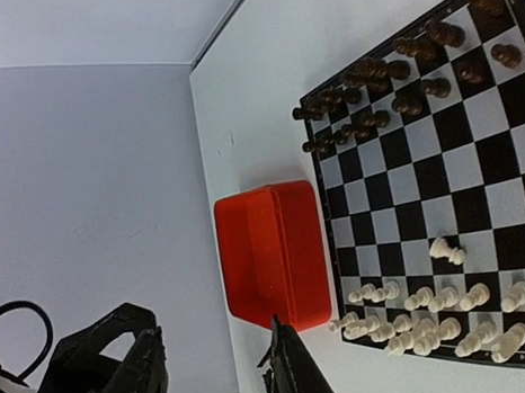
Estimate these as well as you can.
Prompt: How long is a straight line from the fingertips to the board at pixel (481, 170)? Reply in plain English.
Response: The board at pixel (481, 170) is located 9.4 inches from the end effector's fingertips.

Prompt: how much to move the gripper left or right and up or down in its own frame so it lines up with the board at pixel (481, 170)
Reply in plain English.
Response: To center the board at pixel (481, 170) on the tool axis, the gripper moves 7.6 inches right and 1.2 inches down.

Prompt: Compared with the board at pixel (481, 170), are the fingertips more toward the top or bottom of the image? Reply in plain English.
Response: The fingertips are closer to the bottom edge than the board at pixel (481, 170).

